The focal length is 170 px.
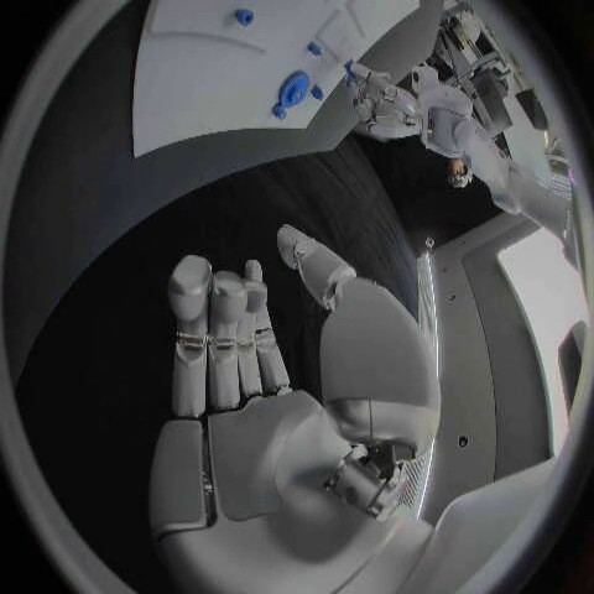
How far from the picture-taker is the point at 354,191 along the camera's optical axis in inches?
58.89

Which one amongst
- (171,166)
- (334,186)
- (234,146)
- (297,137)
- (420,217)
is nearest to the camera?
(171,166)

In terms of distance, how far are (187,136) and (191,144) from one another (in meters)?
0.016

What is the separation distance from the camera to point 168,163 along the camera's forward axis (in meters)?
0.159

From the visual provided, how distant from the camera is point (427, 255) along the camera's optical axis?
2607 mm

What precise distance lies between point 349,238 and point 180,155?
1.235 metres

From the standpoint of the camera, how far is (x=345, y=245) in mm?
1167

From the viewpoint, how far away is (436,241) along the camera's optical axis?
8.105ft

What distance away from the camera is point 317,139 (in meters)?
0.484

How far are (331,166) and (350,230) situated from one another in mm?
526

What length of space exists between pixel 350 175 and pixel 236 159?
1.670m

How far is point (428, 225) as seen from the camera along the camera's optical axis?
2424 mm

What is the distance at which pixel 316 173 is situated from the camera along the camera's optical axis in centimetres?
112.6

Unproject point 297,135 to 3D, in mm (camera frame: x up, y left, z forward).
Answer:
(348, -15, 371)

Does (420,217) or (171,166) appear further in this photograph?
(420,217)

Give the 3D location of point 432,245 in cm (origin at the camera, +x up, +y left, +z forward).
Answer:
(79.4, -275.3, 252.7)

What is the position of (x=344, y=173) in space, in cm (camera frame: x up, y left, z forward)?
(97.4, -52.2, 144.2)

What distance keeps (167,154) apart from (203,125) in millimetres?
55

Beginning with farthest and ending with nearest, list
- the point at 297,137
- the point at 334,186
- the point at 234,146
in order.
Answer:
the point at 334,186
the point at 297,137
the point at 234,146

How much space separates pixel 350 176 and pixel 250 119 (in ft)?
5.541

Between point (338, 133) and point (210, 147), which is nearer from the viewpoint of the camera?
point (210, 147)

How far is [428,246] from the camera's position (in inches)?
101.36

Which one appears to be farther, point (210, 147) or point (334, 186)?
point (334, 186)
